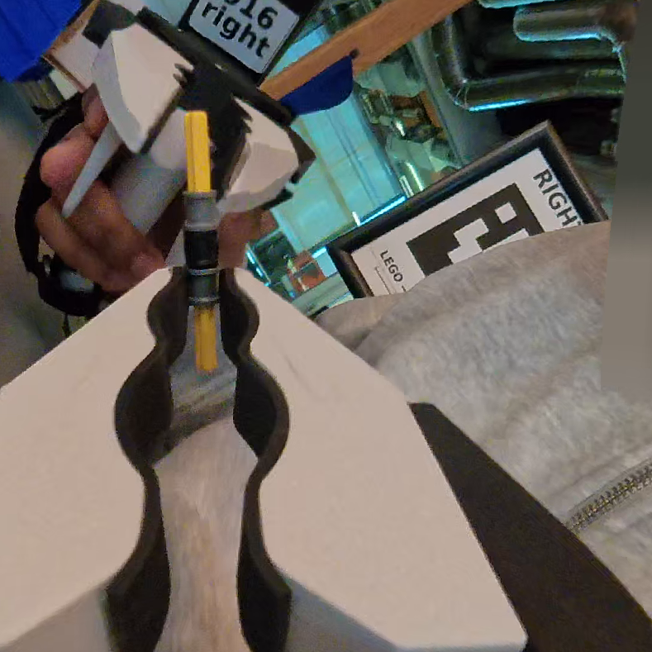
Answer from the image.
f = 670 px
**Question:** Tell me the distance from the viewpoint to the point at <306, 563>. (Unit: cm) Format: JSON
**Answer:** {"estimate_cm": 7.2}

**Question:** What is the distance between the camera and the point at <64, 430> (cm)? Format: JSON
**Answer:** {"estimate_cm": 8.5}

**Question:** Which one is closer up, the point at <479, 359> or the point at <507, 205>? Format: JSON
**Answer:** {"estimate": "point at <479, 359>"}

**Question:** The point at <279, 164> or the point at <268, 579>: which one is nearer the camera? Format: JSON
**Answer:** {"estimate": "point at <268, 579>"}

